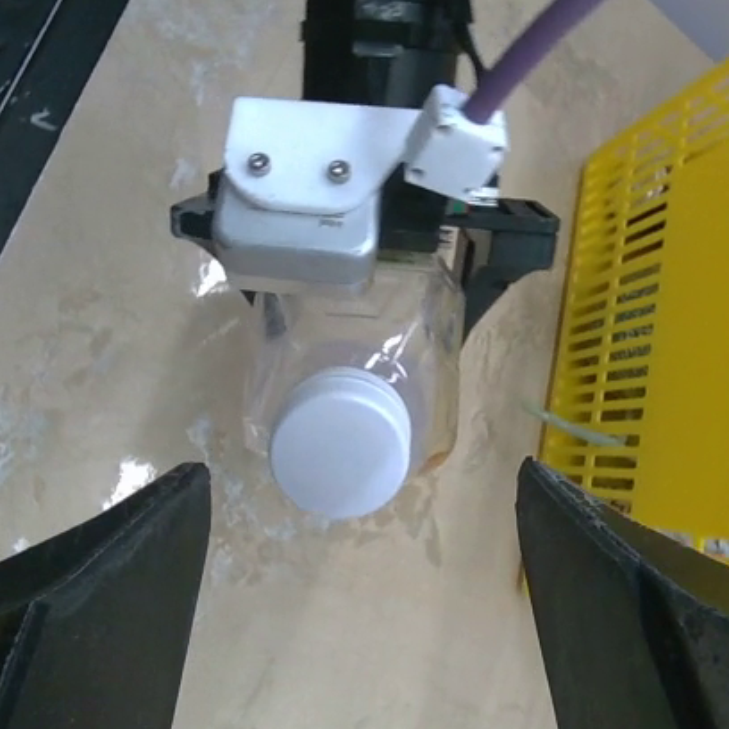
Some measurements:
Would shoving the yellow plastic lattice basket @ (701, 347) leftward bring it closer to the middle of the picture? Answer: yes
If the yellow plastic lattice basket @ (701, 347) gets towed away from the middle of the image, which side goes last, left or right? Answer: left
